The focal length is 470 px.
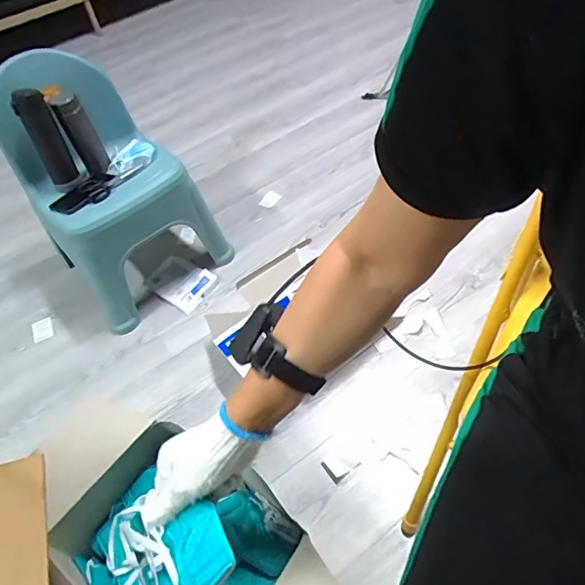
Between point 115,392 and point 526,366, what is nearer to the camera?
point 526,366

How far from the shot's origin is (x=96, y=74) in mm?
1200

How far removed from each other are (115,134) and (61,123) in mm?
319

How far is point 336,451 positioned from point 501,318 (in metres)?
0.465

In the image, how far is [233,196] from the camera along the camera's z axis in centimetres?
157.4

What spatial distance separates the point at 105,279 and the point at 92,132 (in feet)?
1.227

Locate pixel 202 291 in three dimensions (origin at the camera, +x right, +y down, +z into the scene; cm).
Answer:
(-25.1, -0.3, 130.3)

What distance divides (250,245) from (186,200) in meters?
0.262

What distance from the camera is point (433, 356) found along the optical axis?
109.5 cm

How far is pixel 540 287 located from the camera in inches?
26.46

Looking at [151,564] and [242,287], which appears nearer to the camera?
[151,564]

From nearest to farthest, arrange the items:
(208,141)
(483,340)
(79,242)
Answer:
(483,340) → (79,242) → (208,141)

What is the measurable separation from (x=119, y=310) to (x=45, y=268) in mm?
428

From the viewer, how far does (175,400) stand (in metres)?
1.105

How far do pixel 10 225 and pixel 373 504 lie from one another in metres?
1.476

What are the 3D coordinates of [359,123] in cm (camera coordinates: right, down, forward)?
(26.0, -65.6, 179.2)

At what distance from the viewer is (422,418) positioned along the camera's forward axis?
3.265 ft

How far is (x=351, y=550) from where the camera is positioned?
0.860 m

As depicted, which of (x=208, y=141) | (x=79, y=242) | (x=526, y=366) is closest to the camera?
(x=526, y=366)

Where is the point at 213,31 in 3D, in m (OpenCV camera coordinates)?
(-0.444, -1.457, 2.561)

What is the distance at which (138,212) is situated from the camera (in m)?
1.108

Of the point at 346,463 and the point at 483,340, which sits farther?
the point at 346,463

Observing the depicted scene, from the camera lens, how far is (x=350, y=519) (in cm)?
89.1
